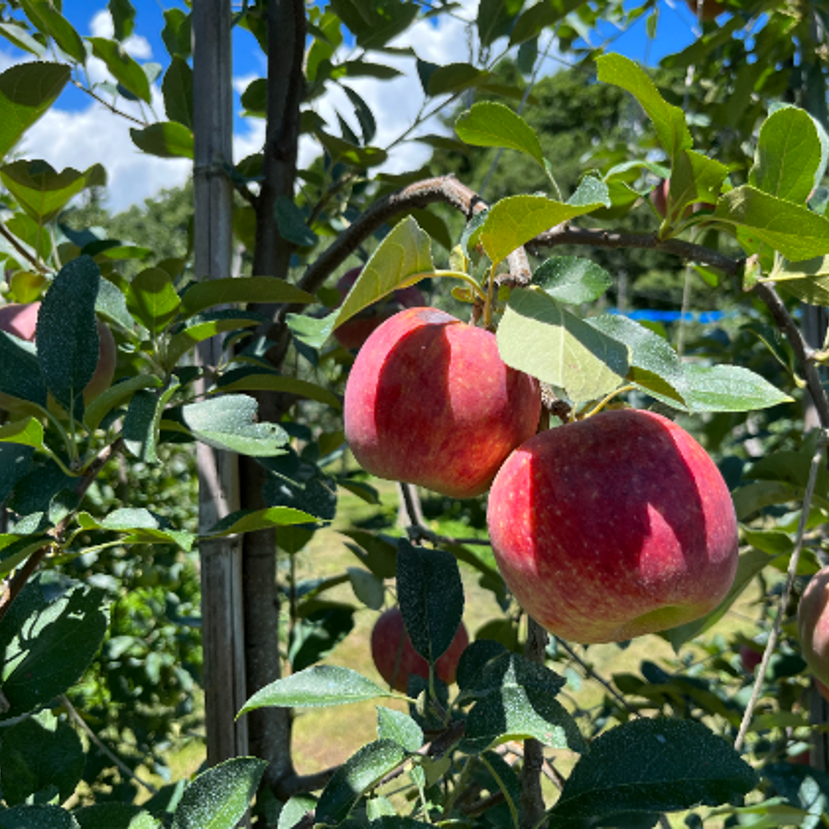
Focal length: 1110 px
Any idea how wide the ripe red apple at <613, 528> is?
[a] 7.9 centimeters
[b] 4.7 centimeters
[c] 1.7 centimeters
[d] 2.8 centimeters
[a]

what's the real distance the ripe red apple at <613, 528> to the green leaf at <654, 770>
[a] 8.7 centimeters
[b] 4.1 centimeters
[a]

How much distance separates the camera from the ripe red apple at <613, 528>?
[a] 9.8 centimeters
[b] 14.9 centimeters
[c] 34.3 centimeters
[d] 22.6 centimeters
[c]

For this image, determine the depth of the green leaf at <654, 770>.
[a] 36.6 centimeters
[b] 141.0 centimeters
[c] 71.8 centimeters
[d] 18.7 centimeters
[a]

